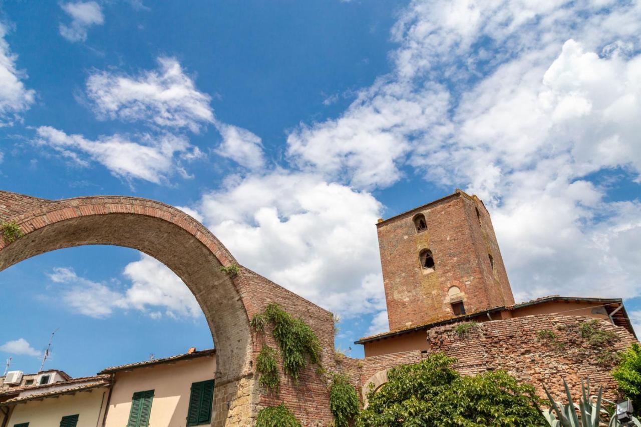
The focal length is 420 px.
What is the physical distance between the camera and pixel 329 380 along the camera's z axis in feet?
39.3

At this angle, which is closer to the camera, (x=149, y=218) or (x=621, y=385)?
(x=621, y=385)

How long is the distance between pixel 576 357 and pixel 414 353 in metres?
4.04

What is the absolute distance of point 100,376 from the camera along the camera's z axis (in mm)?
15500

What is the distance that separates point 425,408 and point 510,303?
15293 millimetres

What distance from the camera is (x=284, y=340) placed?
1112cm

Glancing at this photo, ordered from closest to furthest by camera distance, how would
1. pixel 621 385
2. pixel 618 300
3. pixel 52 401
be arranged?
1. pixel 621 385
2. pixel 618 300
3. pixel 52 401

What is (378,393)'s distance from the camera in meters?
9.60

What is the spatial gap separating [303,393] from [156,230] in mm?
5648

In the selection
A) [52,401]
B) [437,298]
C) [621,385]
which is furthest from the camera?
[437,298]

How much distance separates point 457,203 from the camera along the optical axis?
20828mm

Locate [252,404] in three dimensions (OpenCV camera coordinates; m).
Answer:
(-1.61, 4.50, 9.99)

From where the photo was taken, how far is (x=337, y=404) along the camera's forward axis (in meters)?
11.6

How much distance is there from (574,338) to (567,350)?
0.34 metres

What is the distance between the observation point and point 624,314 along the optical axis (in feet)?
43.5

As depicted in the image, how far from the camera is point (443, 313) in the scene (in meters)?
19.1

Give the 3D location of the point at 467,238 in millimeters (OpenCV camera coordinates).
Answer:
(6862, 1142, 19750)

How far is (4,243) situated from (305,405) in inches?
302

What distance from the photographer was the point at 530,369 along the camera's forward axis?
9.95 metres

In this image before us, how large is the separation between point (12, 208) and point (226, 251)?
15.7 ft

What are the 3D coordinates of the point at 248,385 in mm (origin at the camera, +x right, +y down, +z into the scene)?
(-1751, 4198, 10344)

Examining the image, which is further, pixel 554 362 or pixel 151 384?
pixel 151 384

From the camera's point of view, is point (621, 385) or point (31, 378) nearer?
point (621, 385)
